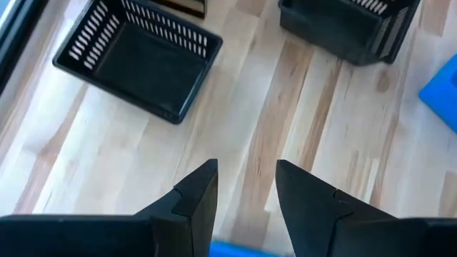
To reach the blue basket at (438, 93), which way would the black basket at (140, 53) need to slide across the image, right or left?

right

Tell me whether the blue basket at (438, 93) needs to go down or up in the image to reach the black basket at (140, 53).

up

